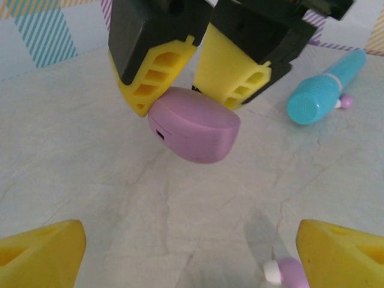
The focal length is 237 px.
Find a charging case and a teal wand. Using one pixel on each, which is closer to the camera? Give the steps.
Charging case: at (193, 127), depth ≈ 11.2 cm
Teal wand: at (324, 90), depth ≈ 24.0 cm
Depths: 11.2 < 24.0
Closer: charging case
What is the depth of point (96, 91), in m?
0.346
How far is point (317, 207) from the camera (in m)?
0.182
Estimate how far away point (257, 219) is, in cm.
17.6
